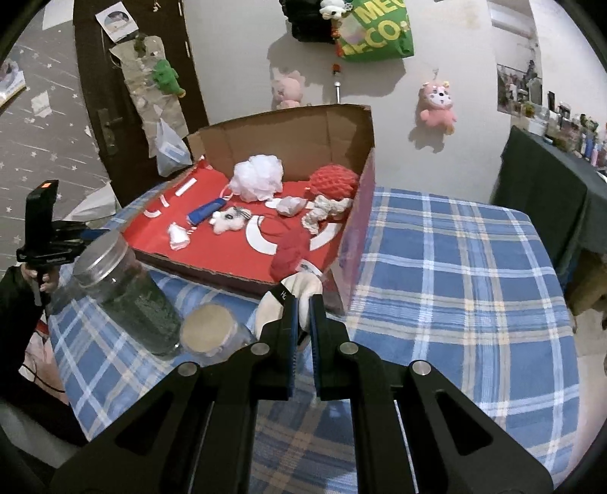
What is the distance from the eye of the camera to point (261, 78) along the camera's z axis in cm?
108.3

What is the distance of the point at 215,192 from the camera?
45.1 centimetres

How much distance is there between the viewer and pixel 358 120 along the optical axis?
1.034ft

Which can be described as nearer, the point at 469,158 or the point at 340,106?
the point at 340,106

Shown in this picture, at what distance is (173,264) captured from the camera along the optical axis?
0.246 metres

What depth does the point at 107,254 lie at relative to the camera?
124 mm

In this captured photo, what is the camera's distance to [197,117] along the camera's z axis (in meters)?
1.294

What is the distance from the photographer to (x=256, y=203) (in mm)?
389

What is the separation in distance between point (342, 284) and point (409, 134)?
1.118 meters

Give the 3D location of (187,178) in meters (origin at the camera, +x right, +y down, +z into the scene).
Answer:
(-0.232, -0.132, 0.426)

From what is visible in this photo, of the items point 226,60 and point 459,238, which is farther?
point 226,60

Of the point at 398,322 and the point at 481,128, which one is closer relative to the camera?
the point at 398,322

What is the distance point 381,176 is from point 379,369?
129.0cm

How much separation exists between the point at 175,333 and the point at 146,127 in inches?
49.85

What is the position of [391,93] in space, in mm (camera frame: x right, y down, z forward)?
(429, -712, 898)

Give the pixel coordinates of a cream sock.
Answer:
(300, 295)

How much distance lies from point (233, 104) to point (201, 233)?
4.203 feet

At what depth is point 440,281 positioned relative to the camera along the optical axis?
209 mm
